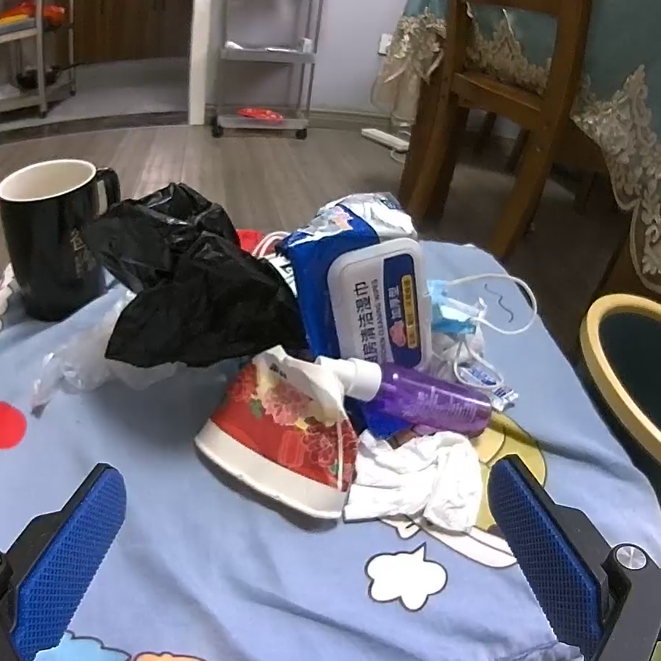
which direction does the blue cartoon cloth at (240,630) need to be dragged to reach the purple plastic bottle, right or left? Right
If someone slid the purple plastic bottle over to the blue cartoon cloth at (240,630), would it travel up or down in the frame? Down
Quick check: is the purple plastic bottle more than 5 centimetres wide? No
